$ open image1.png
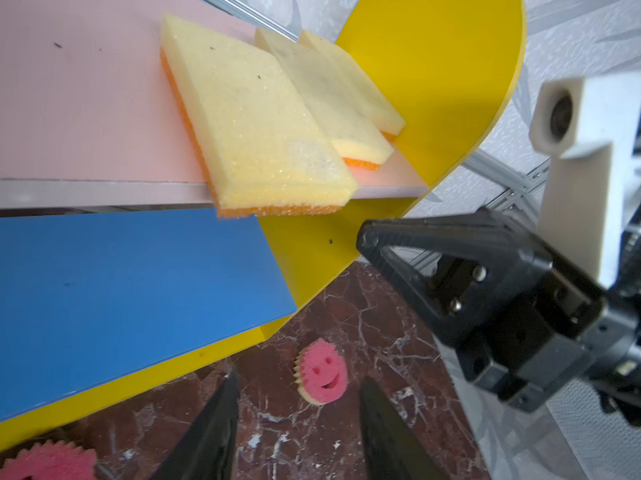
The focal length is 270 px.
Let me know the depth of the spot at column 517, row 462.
about 67.9 cm
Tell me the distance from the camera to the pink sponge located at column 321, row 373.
about 50.8 cm
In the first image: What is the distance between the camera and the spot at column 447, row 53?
about 24.1 cm
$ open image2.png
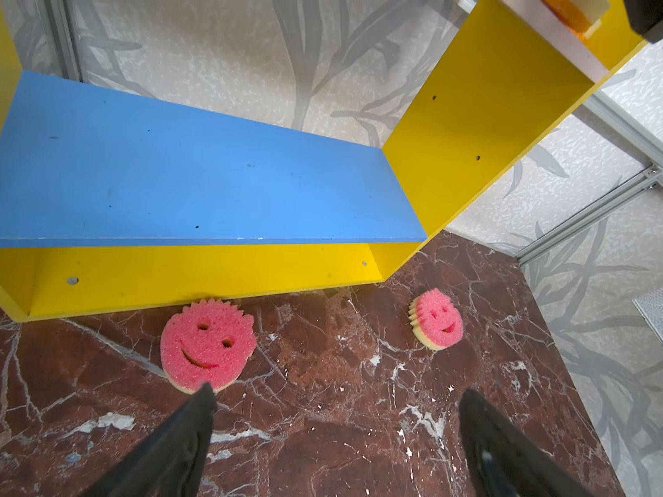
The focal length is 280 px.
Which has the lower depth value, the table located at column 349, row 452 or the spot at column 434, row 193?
the table located at column 349, row 452
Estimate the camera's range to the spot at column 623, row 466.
about 60.3 cm
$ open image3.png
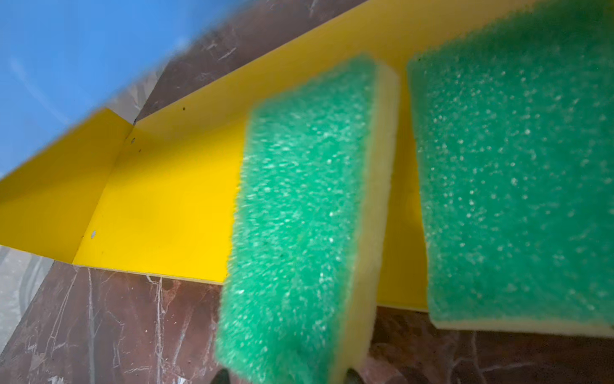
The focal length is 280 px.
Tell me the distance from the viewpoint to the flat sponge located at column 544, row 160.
about 10.0 cm
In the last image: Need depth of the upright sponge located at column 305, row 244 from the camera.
about 12.1 cm
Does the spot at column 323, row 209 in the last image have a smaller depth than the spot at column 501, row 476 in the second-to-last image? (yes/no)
no
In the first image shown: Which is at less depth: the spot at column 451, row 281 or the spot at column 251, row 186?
the spot at column 251, row 186
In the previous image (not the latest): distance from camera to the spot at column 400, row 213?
about 45.4 cm
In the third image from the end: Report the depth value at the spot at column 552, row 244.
about 15.3 cm
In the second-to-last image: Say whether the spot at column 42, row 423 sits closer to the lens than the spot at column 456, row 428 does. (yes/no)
yes
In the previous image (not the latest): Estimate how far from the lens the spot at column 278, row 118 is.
about 58.2 cm
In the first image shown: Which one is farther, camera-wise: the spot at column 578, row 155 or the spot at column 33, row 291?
the spot at column 33, row 291
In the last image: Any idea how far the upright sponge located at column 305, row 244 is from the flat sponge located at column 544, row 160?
about 8.6 cm
